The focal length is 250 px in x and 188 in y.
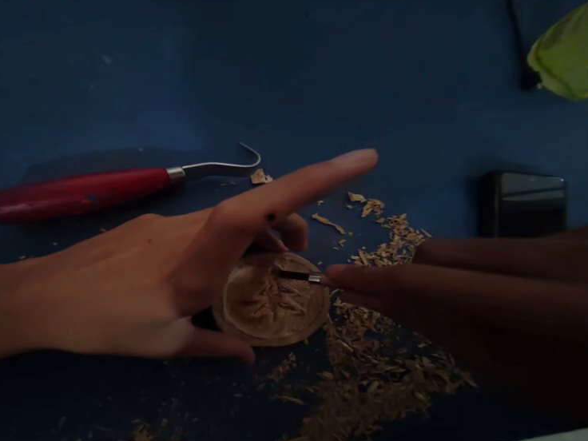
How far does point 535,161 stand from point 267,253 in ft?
0.934

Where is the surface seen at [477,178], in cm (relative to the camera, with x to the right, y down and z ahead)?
(15.0, -4.5, 27.0)

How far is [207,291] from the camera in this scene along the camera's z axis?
0.272 feet

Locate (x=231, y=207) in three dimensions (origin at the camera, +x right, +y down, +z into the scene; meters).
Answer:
(-0.018, -0.005, 0.072)

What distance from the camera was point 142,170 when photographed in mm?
121

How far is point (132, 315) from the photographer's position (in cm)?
8.0

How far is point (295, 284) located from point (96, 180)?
5.47 inches

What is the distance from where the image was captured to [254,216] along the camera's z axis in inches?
2.81

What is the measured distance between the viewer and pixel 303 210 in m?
0.189

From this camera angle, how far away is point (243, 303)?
0.503 ft

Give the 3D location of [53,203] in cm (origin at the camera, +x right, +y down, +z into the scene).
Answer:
(-11.6, -1.3, 9.7)

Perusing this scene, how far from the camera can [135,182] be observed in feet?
0.387

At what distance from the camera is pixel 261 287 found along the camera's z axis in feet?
0.498

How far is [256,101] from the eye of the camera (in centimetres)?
18.7

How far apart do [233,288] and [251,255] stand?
3.0 centimetres
